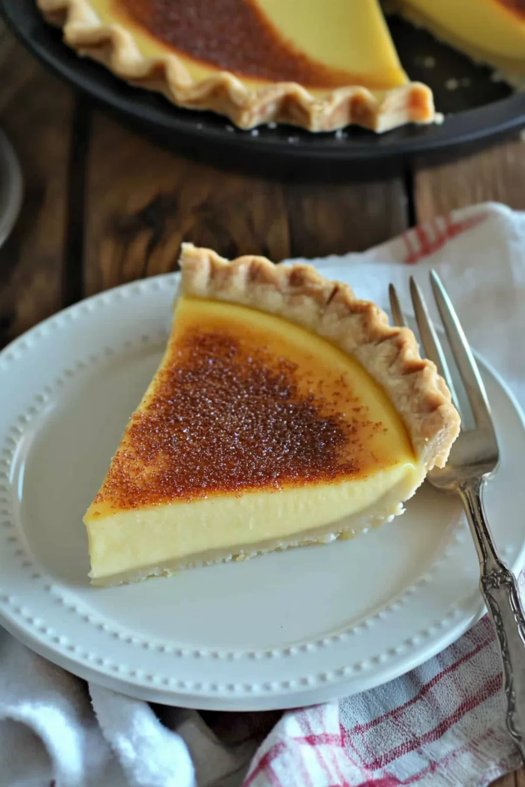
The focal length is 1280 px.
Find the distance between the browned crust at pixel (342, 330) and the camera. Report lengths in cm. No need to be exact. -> 40 centimetres
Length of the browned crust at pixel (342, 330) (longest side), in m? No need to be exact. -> 0.10 metres
